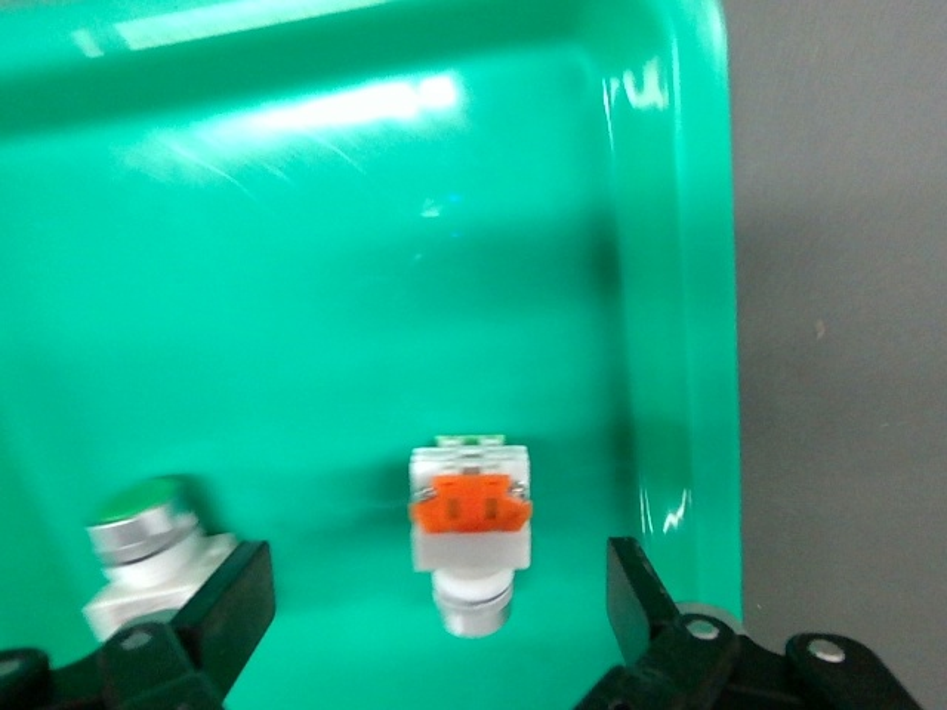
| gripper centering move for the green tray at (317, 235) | left 40 mm / up 100 mm |
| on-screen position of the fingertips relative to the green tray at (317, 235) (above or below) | below |
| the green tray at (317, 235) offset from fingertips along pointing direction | 23 mm |
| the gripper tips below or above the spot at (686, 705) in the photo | above |
